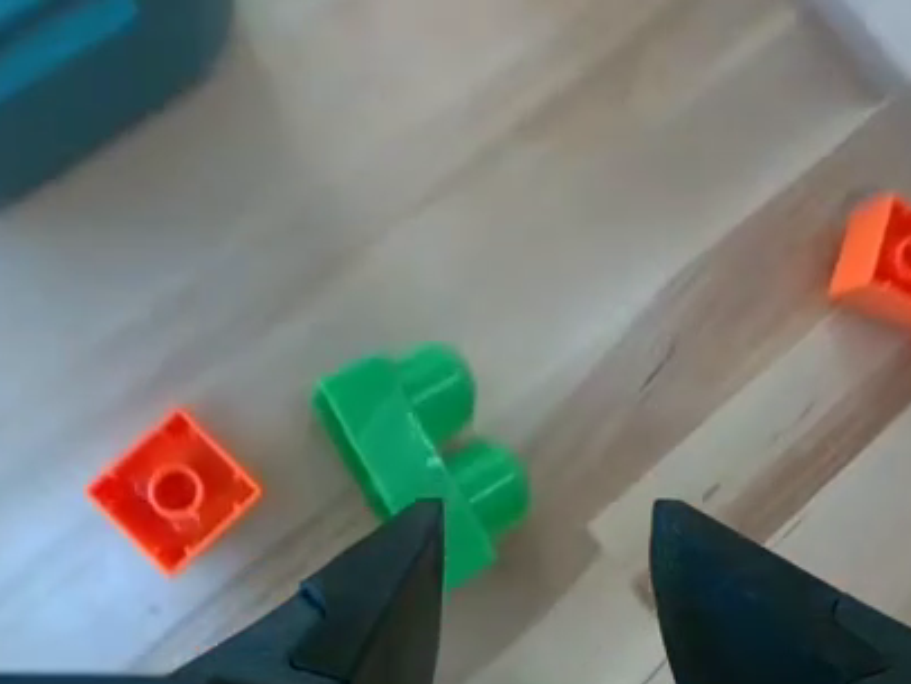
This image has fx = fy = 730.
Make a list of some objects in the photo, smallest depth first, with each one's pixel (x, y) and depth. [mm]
1. orange toy block: [176, 492], 188 mm
2. green toy block: [389, 420], 189 mm

